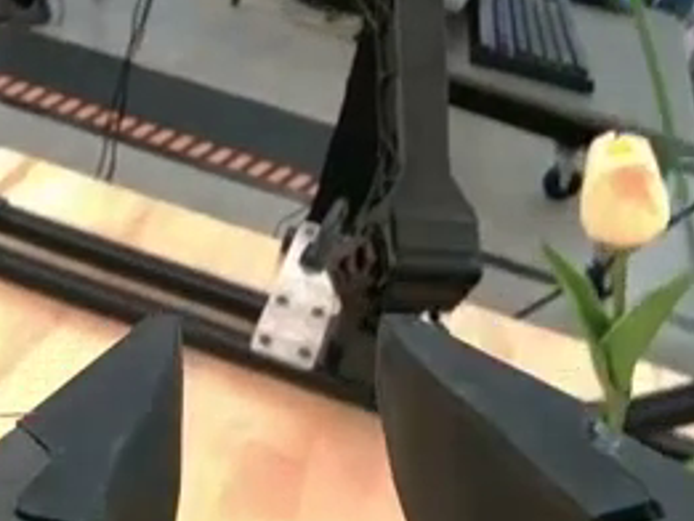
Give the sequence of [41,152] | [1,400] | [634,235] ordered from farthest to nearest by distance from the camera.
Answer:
[41,152] → [1,400] → [634,235]

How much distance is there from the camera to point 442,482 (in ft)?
0.289

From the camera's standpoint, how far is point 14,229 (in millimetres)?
684

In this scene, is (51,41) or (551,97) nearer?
(551,97)

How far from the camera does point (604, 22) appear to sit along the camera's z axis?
142.2 centimetres

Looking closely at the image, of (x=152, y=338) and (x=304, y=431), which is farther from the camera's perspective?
(x=304, y=431)

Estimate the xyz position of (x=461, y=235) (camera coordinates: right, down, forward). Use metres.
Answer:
(0.072, -0.017, 0.587)

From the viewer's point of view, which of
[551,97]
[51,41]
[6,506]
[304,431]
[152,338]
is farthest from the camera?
[51,41]

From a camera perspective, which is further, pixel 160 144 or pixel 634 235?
pixel 160 144

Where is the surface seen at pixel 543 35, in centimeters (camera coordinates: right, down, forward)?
(26.0, -30.6, 121.4)

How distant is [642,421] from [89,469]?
1.999 feet

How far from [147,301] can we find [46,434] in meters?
0.605

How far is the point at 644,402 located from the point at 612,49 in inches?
32.37

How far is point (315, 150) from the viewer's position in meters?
2.774

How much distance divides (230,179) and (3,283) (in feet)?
6.096

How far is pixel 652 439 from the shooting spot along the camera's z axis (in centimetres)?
68.7

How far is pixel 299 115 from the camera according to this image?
2.947 meters

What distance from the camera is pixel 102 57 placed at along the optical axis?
2937mm

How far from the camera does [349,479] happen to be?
23.54 inches

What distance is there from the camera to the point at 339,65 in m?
3.385

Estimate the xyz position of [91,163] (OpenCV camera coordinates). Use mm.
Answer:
(-724, -275, 2359)

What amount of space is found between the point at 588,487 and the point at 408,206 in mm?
516

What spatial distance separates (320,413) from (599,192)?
340 mm
